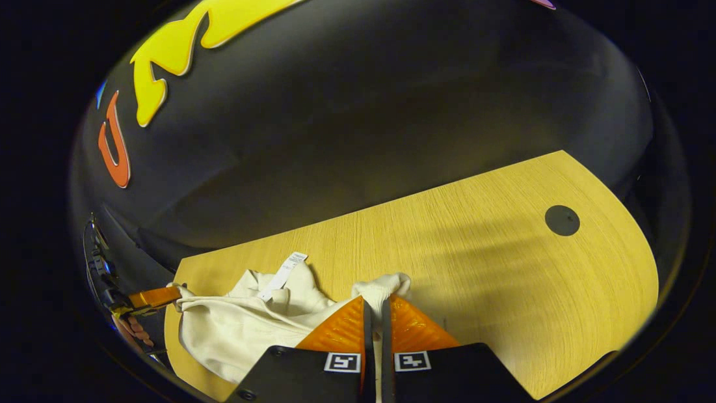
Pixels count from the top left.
1. Looking at this photo, what's the depth of the label at (x=280, y=273) in inches?
Its depth is about 11.8in.
2. Not the pixel distance, the real one: how far is the spot at (x=278, y=133) from the spot at (x=402, y=178) in inches?
That's roughly 7.5in.
3. Tell me how far into the scene the table at (x=491, y=267) sits, measured from the camera. Report lengths in inches.
7.3in.
